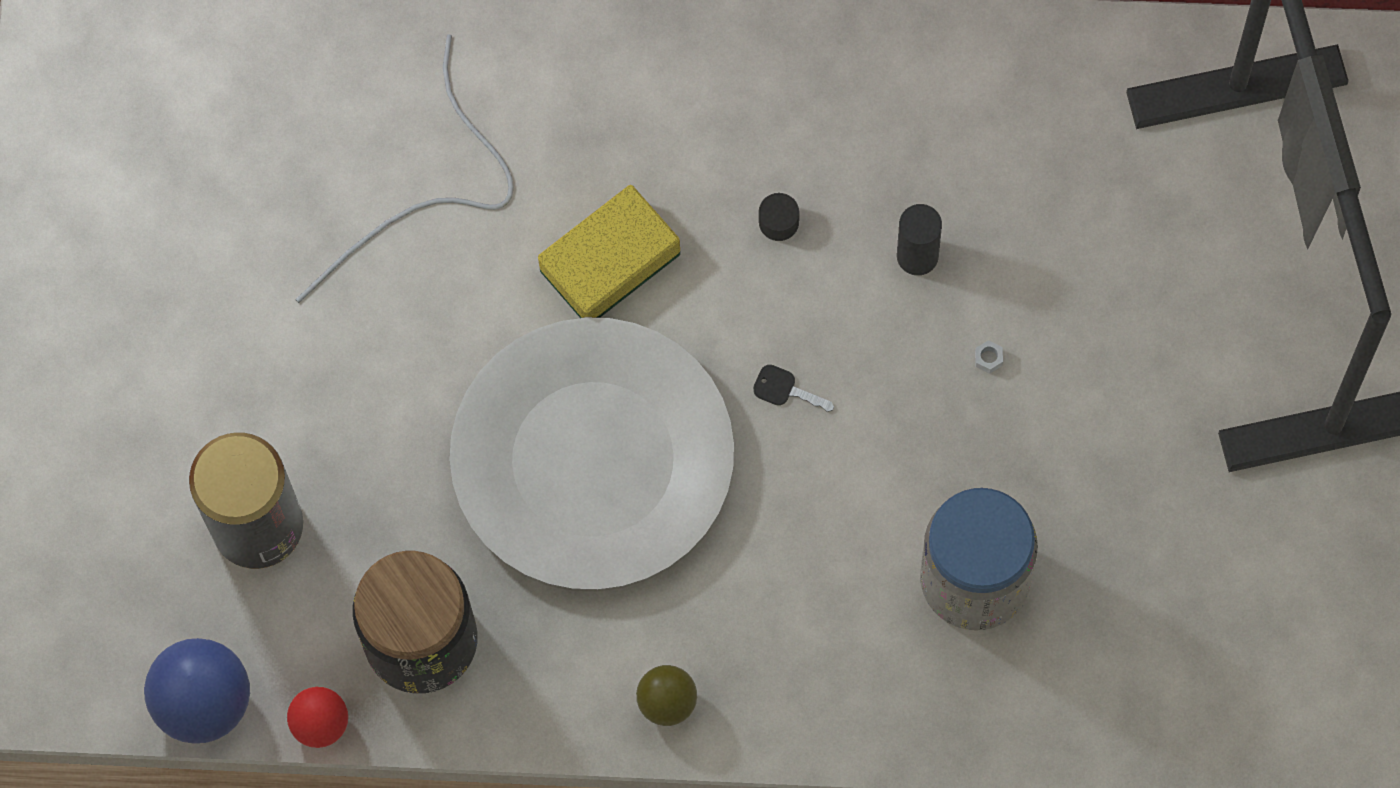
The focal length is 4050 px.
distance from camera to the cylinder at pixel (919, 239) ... 9 feet
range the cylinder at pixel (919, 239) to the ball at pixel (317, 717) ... 2 feet
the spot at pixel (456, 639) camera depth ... 9 feet
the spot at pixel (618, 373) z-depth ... 10 feet
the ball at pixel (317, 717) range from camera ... 9 feet
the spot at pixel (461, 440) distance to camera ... 9 feet
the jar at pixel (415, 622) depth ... 9 feet
